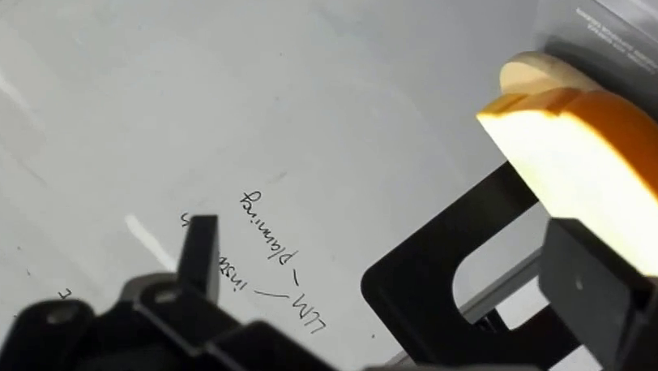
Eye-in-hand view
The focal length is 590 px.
Which of point (385, 79) and point (561, 308) is at the front, depth-wise? Answer: Point (561, 308).
hey which is further back, point (396, 194) or point (266, 0) Answer: Point (396, 194).
Depth to point (28, 122), please. Report lengths in millimeters. A rough figure will do. Answer: 826 mm.
